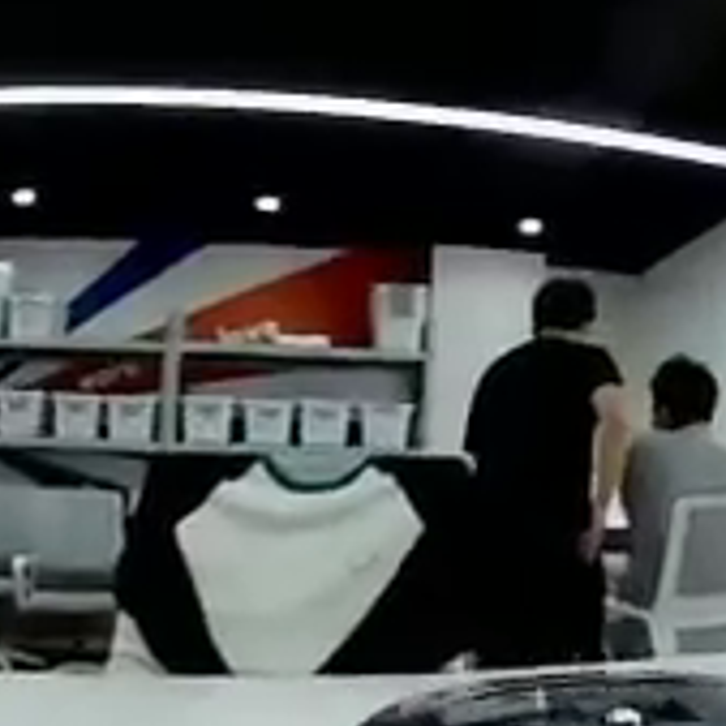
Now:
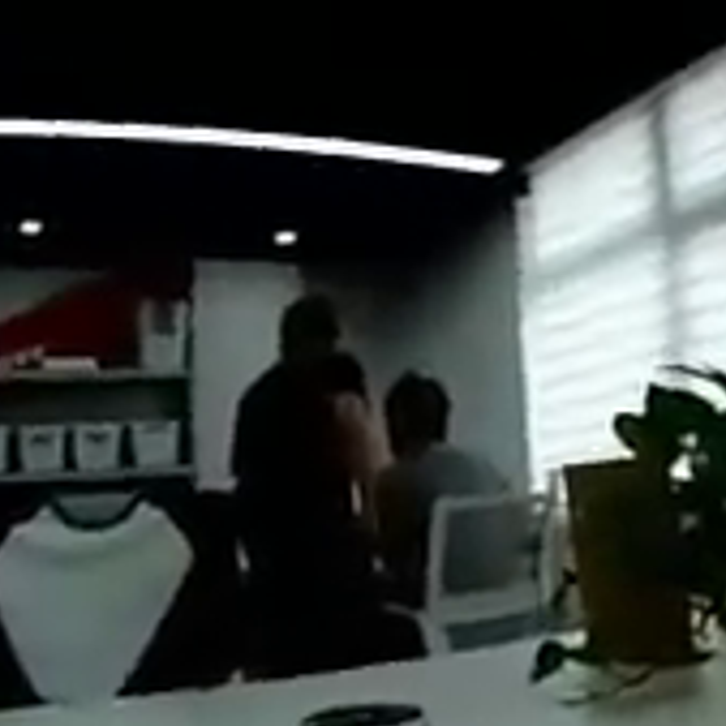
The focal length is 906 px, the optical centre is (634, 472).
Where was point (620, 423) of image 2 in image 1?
out of view
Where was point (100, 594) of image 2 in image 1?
[312, 563]
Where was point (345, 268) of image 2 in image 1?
[590, 263]
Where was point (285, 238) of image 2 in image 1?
[530, 227]
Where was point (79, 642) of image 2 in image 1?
[282, 612]
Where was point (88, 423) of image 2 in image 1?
[316, 399]
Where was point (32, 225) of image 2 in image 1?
[267, 202]
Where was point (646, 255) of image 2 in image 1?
out of view
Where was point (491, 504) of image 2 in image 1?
out of view
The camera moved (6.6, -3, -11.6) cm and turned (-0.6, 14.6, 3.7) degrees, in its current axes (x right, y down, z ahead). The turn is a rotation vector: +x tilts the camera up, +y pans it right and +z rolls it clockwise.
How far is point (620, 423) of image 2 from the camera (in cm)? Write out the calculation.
Same point in image 1: out of view, so can't triangulate
Depth by eye ≈ 99.4 cm
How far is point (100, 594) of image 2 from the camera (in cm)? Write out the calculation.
Same point in image 1: (312, 563)
Lens distortion: too large to triangulate
Depth by eye ≈ 102.4 cm
